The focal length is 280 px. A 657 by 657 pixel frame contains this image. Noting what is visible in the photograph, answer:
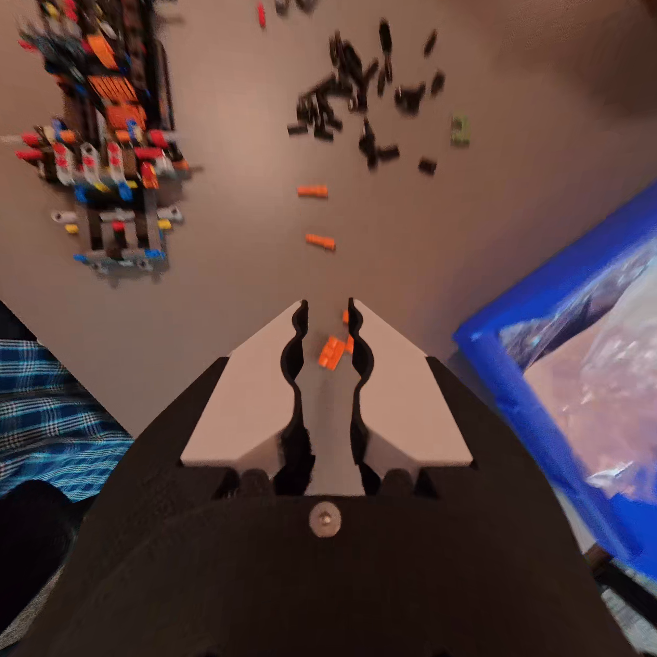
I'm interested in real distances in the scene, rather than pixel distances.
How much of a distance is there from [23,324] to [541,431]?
402mm

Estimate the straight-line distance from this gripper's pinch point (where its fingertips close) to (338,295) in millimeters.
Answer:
79

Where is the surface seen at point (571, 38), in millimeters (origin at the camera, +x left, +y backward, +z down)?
(-214, -243, -255)

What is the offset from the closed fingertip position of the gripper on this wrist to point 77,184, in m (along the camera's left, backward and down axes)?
(0.171, -0.035, -0.083)

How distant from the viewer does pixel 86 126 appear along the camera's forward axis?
0.184 metres

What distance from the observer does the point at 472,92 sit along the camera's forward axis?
0.778ft

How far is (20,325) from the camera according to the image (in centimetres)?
22.4

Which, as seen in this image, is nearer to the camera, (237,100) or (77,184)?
(77,184)

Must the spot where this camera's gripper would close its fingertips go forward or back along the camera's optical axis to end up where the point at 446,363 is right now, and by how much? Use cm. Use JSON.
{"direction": "forward", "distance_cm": 8.4}

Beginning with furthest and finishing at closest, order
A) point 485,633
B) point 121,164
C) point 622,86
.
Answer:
point 622,86
point 121,164
point 485,633

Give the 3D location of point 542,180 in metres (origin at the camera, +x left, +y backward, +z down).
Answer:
(-0.188, -0.242, -0.129)

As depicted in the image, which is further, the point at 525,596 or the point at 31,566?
the point at 31,566

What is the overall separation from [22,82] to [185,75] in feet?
0.397

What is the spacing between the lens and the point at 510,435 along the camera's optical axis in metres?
0.069

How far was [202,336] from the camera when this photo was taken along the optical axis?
22.2cm

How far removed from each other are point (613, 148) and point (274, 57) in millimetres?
305

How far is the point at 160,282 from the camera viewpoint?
0.220m

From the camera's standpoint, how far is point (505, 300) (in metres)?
0.206

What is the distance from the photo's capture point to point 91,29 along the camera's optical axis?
0.191 m

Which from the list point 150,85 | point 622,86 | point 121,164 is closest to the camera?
point 121,164

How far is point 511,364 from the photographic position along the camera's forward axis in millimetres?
186

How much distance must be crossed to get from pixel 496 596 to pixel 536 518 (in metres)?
0.020

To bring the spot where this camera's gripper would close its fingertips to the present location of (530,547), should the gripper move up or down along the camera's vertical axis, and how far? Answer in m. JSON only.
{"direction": "down", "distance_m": 0.054}

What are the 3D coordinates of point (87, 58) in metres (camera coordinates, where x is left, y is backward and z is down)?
(0.156, -0.178, -0.174)

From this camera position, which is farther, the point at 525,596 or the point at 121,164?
the point at 121,164

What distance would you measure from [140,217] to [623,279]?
369 mm
